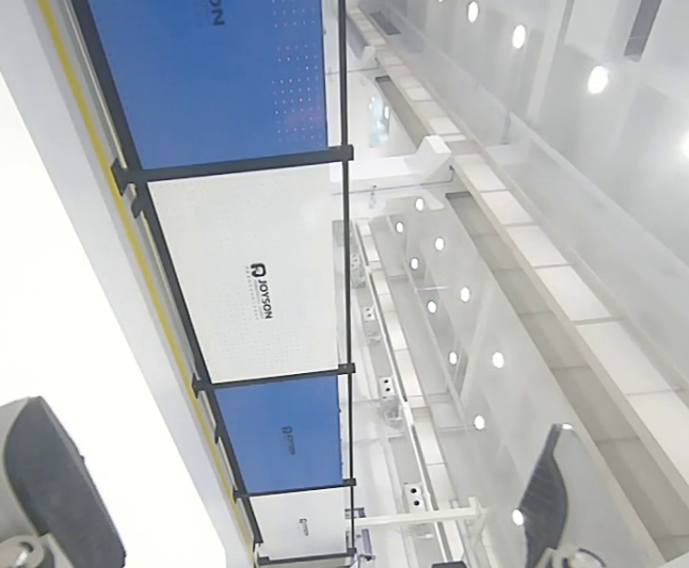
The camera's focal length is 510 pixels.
Let me know whether the point at (102,10) is farther from the camera than 0.9 m. Answer: yep
Let me know whether the point at (515,237) is farther from the camera than 10 m. Answer: nope
Let me know whether the point at (364,391) is farther from the camera than 9 m. Answer: nope
Let me know whether the point at (625,407) is farther from the camera than 8.1 m. Answer: nope
Let me know whether the point at (475,520) is farther from the camera than 10 m. Answer: nope
Let me know whether the point at (54,214) is farther from the camera than 0.2 m. Answer: yep
What is the Euclidean distance between the point at (364,391) and the point at (625,407)? Answer: 2.93 m
What is the distance between the point at (54,214) and the point at (128,189), measured point to point? Answer: 2.05 m
